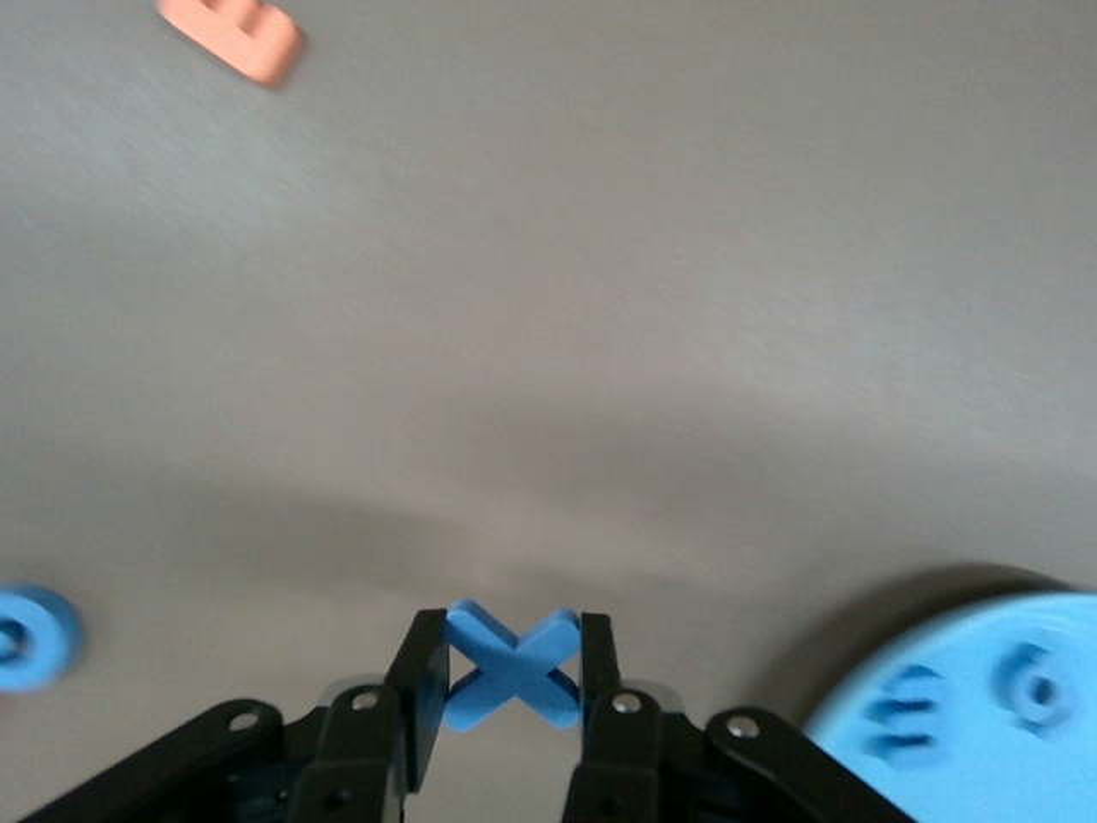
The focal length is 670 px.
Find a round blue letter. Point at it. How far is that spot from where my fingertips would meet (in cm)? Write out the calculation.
Where the fingertips would meet: pixel (512, 669), depth ≈ 16.4 cm
Round blue letter: pixel (26, 640), depth ≈ 20.5 cm
Forward = object depth − fingertip depth = 20.5 − 16.4 = 4.1 cm
Right of the fingertips ≈ -15.4 cm
Down from the fingertips ≈ 0.7 cm
Straight-line distance = √(forward² + right² + down²) = √(4.1² + (-15.4)² + 0.7²) = 16.0 cm
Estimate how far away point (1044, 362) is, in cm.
23.6
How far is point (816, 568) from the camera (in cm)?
23.9
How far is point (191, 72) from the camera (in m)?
0.189
